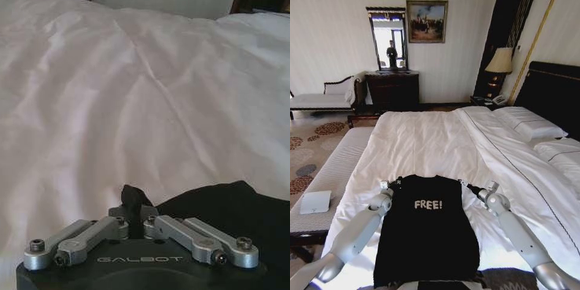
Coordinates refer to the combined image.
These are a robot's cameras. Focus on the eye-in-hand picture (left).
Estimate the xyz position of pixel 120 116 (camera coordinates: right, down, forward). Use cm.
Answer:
(-3.1, -3.5, 38.8)

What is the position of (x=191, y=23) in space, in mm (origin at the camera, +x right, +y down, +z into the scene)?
(168, -444, 1152)

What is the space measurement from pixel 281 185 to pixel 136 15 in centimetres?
97.2

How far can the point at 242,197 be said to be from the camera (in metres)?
0.272

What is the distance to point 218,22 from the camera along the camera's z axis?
137.0 cm

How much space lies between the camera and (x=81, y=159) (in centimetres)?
29.2

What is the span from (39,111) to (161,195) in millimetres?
199

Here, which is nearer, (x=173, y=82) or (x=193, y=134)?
(x=193, y=134)

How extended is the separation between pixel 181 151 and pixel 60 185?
0.142 metres

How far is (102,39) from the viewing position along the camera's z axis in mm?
698

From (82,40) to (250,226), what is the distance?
1.833 feet

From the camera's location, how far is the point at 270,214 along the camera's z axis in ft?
0.877

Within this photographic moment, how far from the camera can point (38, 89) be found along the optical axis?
1.397 ft

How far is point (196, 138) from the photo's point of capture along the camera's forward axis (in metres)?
0.375

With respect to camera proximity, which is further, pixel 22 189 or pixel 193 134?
pixel 193 134

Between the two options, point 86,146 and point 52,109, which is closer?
point 86,146

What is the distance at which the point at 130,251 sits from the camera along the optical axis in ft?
0.486

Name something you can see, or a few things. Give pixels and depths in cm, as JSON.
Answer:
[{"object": "black cloth", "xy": [269, 212], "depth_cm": 26.9}]
